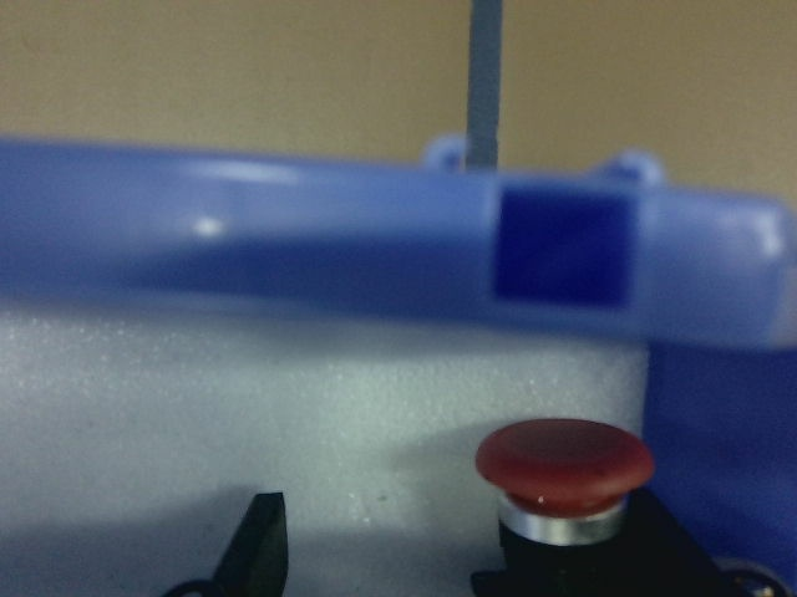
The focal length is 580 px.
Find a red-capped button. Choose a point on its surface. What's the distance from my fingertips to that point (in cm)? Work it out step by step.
Where the fingertips would meet: at (446, 507), depth: about 16.0 cm
Red-capped button: at (561, 467), depth: about 11.9 cm
Forward = object depth - fingertip depth = 11.9 - 16.0 = -4.1 cm
Right of the fingertips: about 2.0 cm
Down from the fingertips: about -2.3 cm
Total distance = sqrt(forward^2 + right^2 + down^2) = sqrt((-4.1)^2 + 2.0^2 + (-2.3)^2) = 5.1 cm
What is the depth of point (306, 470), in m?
0.15
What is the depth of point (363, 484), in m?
0.15
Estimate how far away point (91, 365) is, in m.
0.15
